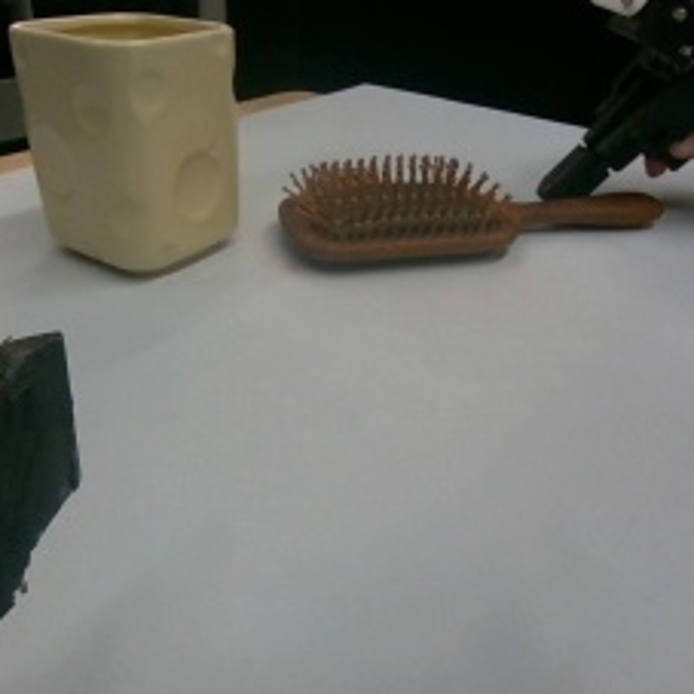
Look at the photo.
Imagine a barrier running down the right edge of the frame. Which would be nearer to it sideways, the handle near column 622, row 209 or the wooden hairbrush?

The handle

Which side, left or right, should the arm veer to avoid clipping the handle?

Left

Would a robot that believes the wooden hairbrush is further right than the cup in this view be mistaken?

No

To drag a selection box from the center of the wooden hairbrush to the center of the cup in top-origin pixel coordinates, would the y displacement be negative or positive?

Negative

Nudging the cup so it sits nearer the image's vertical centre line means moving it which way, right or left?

Right

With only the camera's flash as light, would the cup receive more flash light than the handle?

Yes

